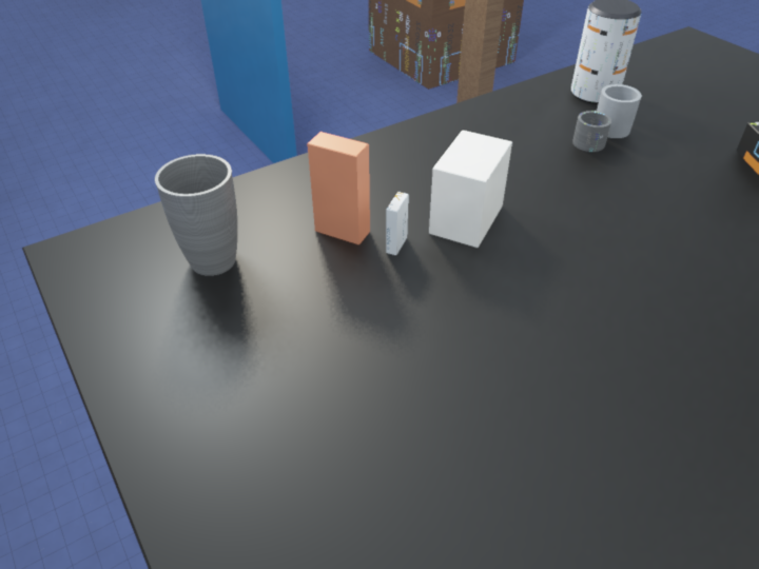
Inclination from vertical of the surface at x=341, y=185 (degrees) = 0
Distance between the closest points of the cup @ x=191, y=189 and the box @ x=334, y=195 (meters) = 0.076
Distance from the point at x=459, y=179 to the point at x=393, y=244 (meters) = 0.091
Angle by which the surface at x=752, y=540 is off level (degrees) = 0
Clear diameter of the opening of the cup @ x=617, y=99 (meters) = 0.039
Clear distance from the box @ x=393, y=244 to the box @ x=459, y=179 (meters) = 0.024
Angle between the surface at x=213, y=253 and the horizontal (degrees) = 81
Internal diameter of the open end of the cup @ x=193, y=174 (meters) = 0.062
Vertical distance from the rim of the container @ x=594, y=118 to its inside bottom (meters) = 0.030
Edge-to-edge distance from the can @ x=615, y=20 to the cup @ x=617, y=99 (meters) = 0.040
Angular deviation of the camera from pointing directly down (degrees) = 47
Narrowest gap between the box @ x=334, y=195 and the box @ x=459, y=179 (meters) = 0.062
